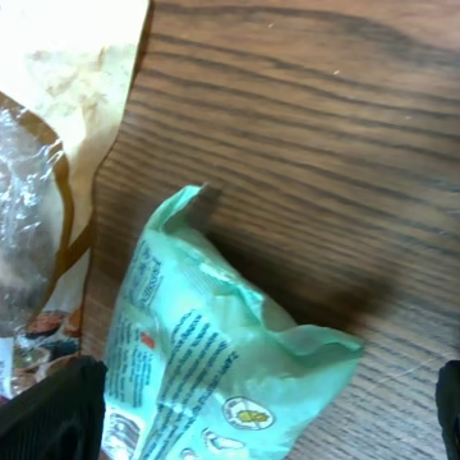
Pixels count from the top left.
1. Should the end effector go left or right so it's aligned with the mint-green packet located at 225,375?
Left.
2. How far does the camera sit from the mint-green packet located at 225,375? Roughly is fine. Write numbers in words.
Ten centimetres.
